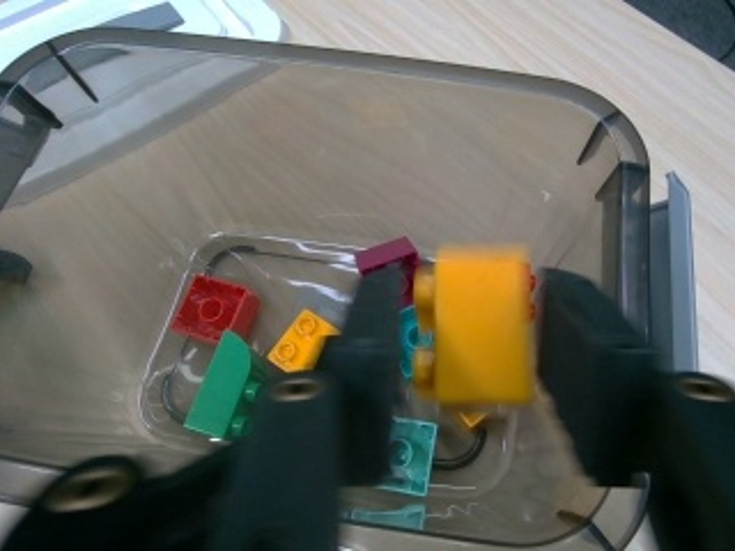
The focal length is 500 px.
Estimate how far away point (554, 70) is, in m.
0.362
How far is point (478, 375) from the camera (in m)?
0.091
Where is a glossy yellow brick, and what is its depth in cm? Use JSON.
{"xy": [295, 352], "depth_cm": 24.9}
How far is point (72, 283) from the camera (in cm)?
29.4
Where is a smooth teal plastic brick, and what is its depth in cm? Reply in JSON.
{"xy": [235, 377], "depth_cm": 23.3}
